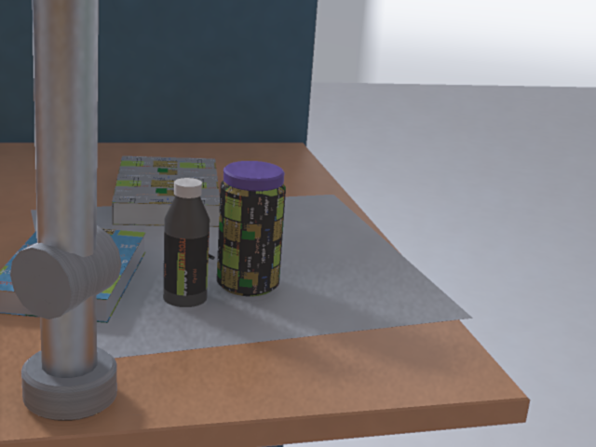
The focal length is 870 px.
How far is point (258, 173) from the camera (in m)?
0.979
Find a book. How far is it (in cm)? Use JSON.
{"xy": [155, 188], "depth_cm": 124.6}
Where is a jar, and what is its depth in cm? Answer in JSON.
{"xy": [250, 227], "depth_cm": 97.7}
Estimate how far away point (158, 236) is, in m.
1.167
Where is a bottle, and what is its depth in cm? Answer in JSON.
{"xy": [186, 246], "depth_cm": 95.1}
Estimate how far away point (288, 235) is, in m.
1.204
